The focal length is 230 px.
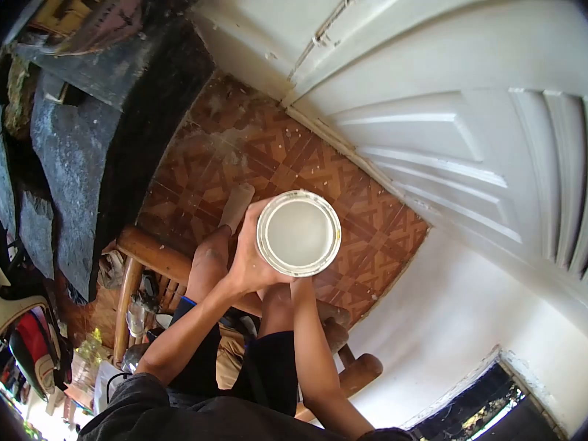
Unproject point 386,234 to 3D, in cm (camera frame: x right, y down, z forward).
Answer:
(49.0, 7.4, 112.5)

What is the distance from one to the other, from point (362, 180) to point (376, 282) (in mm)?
622

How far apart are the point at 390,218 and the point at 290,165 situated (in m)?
0.580

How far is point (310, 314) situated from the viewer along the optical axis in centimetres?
44.5

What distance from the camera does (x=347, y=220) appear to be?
1.043 metres

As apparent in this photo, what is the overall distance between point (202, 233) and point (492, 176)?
3.245ft

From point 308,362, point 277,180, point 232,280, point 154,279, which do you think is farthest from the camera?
point 277,180

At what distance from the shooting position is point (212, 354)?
0.455 meters

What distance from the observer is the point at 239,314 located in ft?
2.647

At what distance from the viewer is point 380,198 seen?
104.4 centimetres

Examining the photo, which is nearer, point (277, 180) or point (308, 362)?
point (308, 362)

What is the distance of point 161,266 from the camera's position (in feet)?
1.836

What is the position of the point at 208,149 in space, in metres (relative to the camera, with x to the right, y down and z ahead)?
(-0.344, -0.284, 0.834)

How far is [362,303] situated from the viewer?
1256mm

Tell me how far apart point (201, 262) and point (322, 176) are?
0.646 m

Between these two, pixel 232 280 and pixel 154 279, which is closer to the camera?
pixel 232 280

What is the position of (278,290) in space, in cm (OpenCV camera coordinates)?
(-4.4, 19.1, 60.0)

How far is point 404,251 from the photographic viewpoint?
118.4 cm

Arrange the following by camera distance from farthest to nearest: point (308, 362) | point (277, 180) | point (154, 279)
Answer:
1. point (277, 180)
2. point (154, 279)
3. point (308, 362)

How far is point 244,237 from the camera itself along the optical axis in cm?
33.1

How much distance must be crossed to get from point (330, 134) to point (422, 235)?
0.831 meters

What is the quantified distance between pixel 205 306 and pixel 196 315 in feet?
0.086
